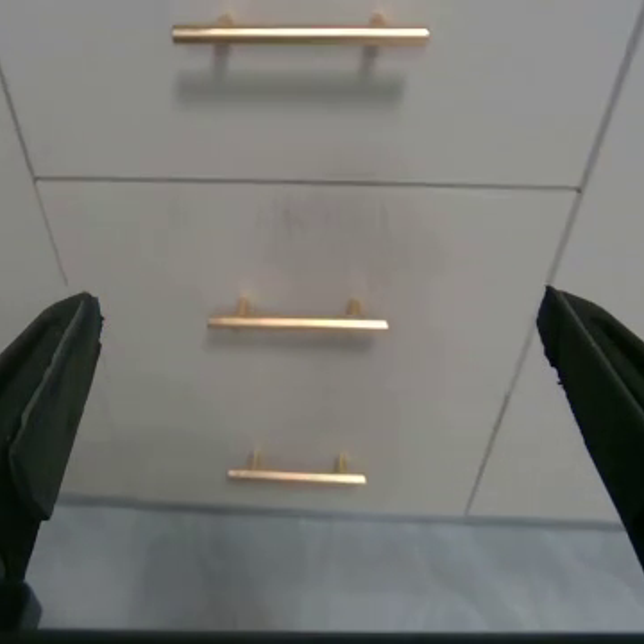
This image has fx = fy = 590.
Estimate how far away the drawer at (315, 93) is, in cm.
41.9
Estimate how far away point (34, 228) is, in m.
0.495
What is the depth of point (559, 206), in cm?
47.1
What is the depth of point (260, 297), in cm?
54.6
